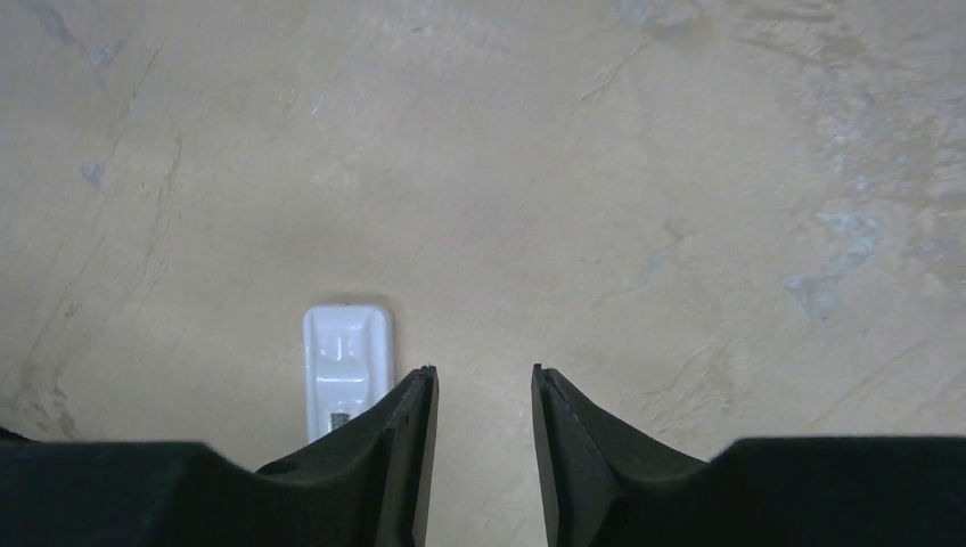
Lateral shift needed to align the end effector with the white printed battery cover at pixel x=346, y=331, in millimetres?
76mm left

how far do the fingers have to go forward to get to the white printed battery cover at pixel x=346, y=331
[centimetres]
7.9cm

